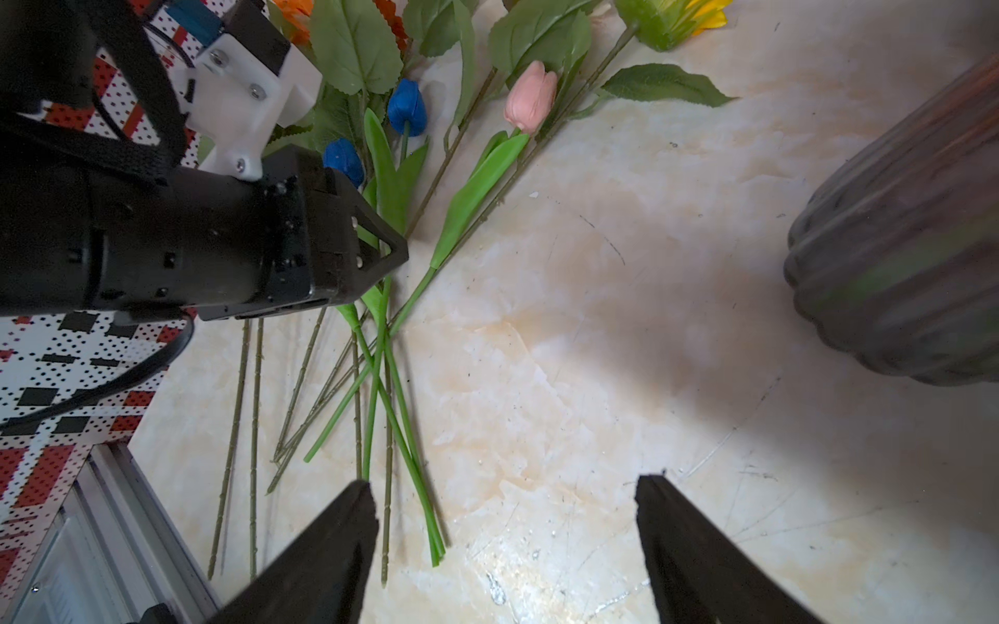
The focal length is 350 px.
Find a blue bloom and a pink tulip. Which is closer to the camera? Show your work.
Blue bloom: at (407, 109), depth ≈ 30.4 cm
Pink tulip: at (532, 94), depth ≈ 25.3 cm
Depths: 25.3 < 30.4
Closer: pink tulip
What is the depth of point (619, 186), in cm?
24.6
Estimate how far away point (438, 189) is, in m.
0.306
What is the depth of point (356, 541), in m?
0.086
